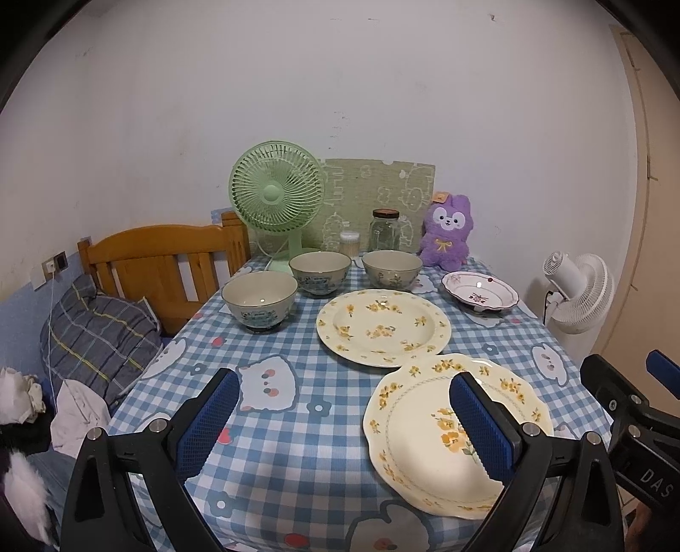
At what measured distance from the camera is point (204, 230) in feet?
2.401

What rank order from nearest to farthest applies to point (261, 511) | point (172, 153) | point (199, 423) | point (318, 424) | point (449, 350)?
point (199, 423)
point (261, 511)
point (318, 424)
point (449, 350)
point (172, 153)

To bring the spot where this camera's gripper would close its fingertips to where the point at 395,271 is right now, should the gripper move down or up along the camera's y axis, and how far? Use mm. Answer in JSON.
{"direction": "up", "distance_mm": 81}

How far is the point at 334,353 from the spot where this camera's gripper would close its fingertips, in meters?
0.250

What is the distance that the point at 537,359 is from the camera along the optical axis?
0.335m

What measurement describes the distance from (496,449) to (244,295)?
440 mm

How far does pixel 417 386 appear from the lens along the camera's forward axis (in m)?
0.293

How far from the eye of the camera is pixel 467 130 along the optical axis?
0.588m

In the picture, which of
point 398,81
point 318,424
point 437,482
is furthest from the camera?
point 398,81

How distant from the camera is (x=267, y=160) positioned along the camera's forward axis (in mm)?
470

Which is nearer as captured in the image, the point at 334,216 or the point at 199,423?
the point at 199,423

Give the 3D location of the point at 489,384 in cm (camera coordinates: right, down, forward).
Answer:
(18.6, 11.2, 28.2)

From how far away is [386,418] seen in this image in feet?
0.820

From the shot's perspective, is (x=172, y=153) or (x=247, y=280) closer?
(x=247, y=280)

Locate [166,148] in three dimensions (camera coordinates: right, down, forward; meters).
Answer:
(-0.590, -0.498, 0.621)

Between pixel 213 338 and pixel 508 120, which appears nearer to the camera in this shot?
pixel 213 338

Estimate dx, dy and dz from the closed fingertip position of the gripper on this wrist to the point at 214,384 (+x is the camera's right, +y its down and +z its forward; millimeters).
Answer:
(-50, 0, -41)

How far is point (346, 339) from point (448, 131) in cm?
65.1

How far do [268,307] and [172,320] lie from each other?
0.809m

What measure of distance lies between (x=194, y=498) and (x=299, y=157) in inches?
22.55

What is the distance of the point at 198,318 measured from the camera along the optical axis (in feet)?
1.482

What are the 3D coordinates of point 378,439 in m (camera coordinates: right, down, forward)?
(0.034, 0.135, 0.219)

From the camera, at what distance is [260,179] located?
1.590 feet

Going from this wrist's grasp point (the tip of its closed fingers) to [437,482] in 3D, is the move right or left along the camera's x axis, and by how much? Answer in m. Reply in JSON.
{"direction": "right", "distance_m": 0.090}

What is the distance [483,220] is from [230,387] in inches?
32.85

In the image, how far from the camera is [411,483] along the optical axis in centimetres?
18.4

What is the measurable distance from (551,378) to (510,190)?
62.8cm
